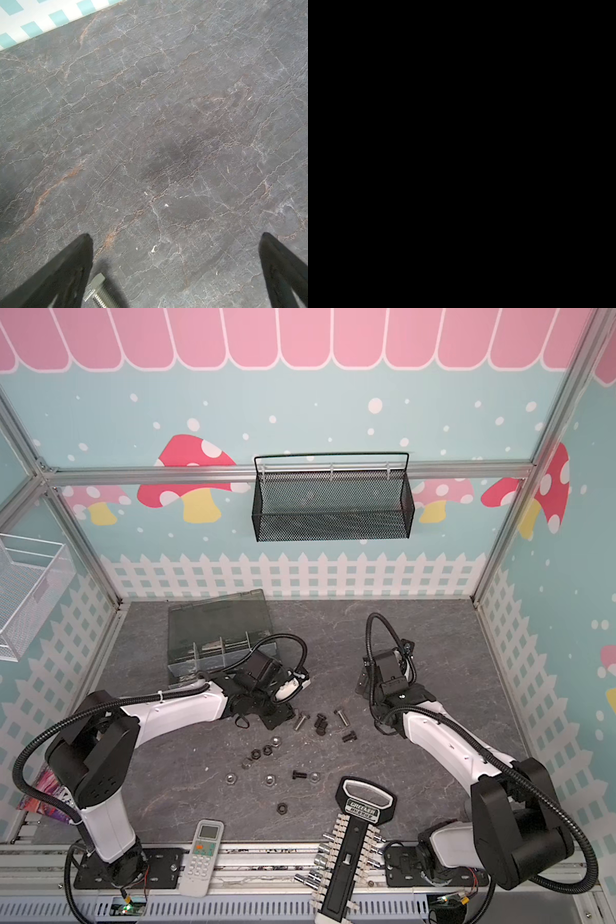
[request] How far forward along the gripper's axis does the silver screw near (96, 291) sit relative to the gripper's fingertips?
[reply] Approx. 3.5 cm.
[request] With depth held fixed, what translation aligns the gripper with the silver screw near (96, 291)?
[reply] 8.1 cm to the left and 11.8 cm down should do it.
